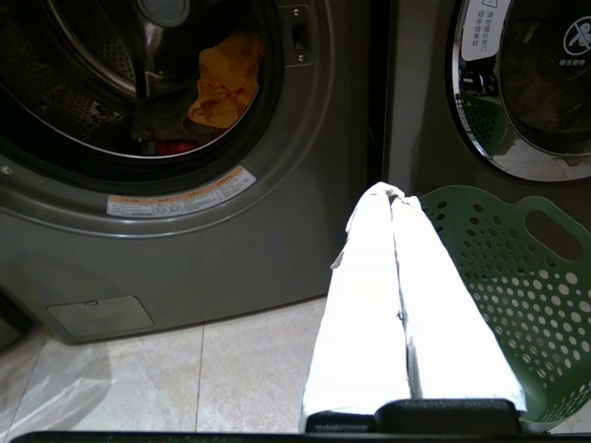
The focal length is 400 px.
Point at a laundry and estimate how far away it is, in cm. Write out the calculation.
Position in the image: (224, 79)
Endpoints: (217, 128), (236, 33)
Size in pixels = √((236 - 217)² + (128 - 33)²) = 97 px
True size ≈ 18.2 cm
Distance from the camera = focal length · true size / size in pixels = 400 · 18.2 / 97 = 75.1 cm
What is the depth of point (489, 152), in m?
0.653
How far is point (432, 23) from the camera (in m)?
0.508
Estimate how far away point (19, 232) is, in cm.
59.1
